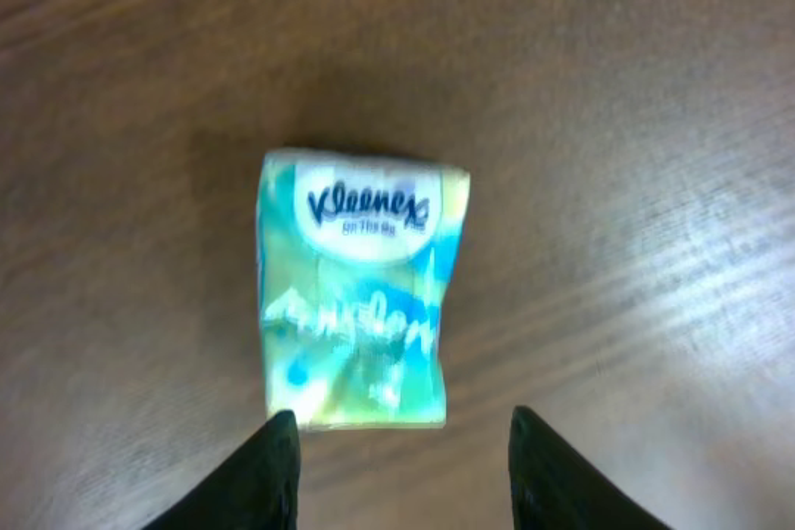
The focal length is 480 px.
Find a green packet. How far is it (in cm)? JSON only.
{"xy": [358, 215], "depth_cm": 11.6}
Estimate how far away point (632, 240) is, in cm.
16.5
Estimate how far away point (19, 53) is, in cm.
12.2
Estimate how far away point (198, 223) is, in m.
0.140
